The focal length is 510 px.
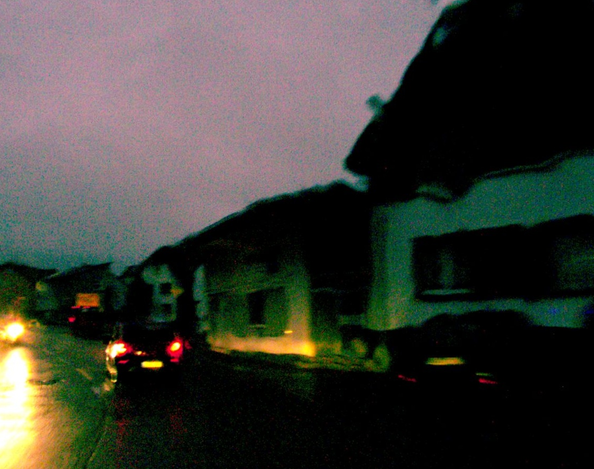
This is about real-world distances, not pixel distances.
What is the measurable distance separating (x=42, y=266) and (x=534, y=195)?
41.7m

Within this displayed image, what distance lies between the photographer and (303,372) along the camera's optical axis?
15002mm

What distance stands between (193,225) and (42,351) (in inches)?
1011

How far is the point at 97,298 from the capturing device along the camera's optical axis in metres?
44.7

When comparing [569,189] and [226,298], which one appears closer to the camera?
[569,189]

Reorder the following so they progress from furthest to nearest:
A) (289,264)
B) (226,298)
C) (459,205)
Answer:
(226,298), (289,264), (459,205)

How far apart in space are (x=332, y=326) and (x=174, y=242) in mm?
12484

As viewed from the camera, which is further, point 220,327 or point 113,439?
point 220,327

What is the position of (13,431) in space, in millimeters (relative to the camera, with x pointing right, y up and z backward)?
(-3976, -2710, -6652)

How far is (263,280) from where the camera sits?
61.4 ft

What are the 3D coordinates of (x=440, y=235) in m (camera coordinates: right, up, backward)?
(3.41, -0.07, -12.70)

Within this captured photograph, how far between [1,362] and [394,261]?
20749mm

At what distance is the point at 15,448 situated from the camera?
5954mm

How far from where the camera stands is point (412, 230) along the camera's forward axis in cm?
1318

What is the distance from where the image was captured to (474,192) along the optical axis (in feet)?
40.5

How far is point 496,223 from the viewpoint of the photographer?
1190cm

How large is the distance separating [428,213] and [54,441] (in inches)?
384

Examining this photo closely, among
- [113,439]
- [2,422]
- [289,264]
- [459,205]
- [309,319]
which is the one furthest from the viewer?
[289,264]

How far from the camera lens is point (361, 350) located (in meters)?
14.5

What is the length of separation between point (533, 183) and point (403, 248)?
3.19 m

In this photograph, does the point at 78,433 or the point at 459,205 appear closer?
the point at 78,433

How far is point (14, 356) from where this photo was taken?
24192 millimetres

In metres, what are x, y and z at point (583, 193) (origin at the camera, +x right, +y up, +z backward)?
(5.73, 0.74, -10.96)
